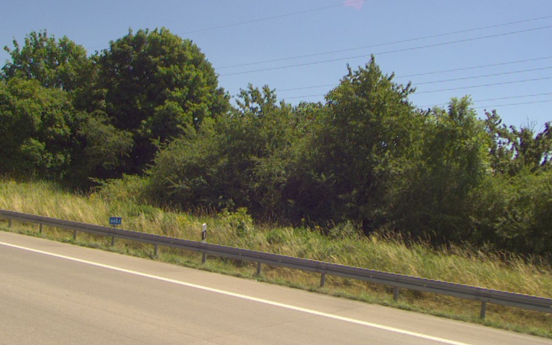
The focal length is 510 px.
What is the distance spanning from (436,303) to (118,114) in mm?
32765

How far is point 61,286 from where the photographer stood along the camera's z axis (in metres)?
8.51

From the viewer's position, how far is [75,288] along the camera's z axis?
8.65 metres

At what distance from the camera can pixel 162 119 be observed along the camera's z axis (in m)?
40.3

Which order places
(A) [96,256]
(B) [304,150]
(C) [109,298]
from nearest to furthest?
(C) [109,298], (A) [96,256], (B) [304,150]

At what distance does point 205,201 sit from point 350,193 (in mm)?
6776

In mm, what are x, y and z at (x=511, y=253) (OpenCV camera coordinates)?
(8291, 2794, 18260)

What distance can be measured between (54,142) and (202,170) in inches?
727

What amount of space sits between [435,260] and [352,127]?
9057mm

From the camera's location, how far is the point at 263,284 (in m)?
13.2

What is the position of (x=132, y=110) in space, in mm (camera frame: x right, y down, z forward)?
(-11671, -4804, 41332)

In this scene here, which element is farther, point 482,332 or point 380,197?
point 380,197

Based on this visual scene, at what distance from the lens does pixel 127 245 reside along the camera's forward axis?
2011 cm

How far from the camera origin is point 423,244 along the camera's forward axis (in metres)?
20.0

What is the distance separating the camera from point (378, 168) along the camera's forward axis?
21.5 meters

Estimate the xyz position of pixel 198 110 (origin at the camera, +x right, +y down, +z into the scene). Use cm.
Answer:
(-644, -492, 4245)

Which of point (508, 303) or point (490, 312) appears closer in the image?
point (508, 303)

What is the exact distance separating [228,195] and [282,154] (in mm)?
3264

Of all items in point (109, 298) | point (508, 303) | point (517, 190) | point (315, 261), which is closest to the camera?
point (109, 298)

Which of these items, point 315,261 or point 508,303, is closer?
point 508,303

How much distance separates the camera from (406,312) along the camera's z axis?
11.5 metres

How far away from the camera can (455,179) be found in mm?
20818

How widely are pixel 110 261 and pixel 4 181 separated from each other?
26.1m
